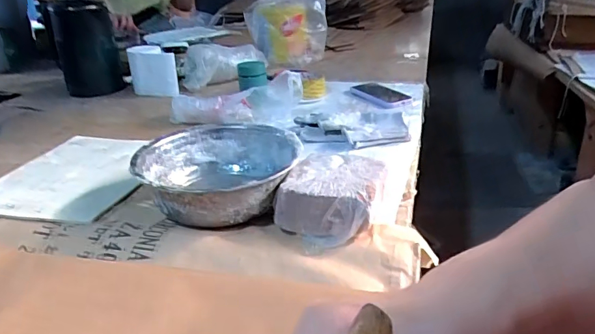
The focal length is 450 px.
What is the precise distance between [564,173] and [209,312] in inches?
83.02

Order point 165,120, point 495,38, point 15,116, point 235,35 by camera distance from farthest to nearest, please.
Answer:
point 495,38 → point 235,35 → point 15,116 → point 165,120

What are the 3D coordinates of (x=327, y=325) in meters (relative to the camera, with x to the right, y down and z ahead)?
(0.012, 0.063, 0.177)

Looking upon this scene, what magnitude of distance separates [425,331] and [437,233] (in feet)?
5.947

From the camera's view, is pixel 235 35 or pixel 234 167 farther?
pixel 235 35

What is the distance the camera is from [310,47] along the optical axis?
4.696 feet

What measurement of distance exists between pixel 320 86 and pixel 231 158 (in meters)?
0.424

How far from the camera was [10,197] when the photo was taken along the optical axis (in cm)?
67.7

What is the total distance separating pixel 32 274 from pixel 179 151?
0.268m

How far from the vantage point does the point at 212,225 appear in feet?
1.830

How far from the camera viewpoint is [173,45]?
1.367 m

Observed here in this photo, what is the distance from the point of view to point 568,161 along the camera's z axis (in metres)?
2.054

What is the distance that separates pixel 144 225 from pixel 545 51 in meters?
1.771

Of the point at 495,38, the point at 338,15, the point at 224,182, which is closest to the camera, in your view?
the point at 224,182

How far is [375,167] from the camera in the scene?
1.930ft

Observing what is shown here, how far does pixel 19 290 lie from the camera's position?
18.18 inches

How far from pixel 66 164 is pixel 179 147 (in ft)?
0.859

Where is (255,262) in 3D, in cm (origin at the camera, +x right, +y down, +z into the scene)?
(-4.6, 10.4, 48.9)

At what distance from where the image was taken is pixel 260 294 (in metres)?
0.435

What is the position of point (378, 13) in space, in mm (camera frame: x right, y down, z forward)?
(338, -639, 1875)

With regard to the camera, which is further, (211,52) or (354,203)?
(211,52)

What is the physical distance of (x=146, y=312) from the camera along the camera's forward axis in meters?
0.413

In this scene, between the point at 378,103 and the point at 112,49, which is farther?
the point at 112,49
